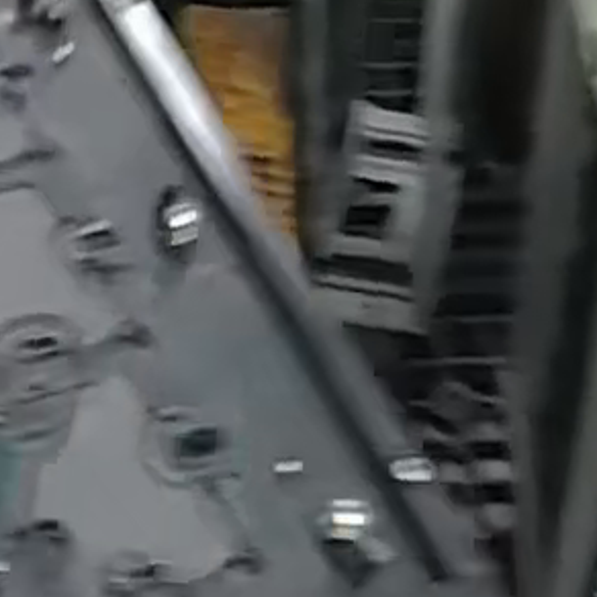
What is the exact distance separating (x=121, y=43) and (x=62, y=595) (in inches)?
7.39

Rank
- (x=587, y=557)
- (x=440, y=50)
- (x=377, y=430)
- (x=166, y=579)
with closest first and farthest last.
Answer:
1. (x=166, y=579)
2. (x=377, y=430)
3. (x=587, y=557)
4. (x=440, y=50)

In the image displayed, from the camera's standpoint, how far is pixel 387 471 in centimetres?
35.1

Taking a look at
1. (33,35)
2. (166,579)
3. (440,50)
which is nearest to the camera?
(166,579)

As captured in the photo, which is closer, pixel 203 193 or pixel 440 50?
pixel 203 193

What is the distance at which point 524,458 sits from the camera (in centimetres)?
119.7

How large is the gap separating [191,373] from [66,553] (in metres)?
0.06

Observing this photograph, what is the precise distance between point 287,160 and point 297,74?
77 mm

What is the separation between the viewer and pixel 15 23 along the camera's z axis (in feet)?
1.40

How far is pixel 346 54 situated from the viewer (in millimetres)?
1322

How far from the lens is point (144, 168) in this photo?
0.40 m

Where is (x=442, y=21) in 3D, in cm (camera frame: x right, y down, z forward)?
(11.9, -22.9, 108.9)

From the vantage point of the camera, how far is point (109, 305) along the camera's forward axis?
1.209 ft

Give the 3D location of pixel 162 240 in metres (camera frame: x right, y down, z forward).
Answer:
(-0.039, -0.017, 0.383)

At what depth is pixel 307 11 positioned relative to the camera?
1136 millimetres

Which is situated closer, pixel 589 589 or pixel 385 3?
pixel 589 589

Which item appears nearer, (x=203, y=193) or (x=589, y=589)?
(x=203, y=193)

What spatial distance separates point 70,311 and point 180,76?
3.69 inches

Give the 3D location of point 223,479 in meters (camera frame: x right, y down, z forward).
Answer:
(-0.019, 0.046, 0.342)

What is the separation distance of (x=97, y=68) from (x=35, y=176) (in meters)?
0.05

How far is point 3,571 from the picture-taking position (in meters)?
0.31

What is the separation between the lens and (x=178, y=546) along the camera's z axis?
32.9 centimetres

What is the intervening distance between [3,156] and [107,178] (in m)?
0.03
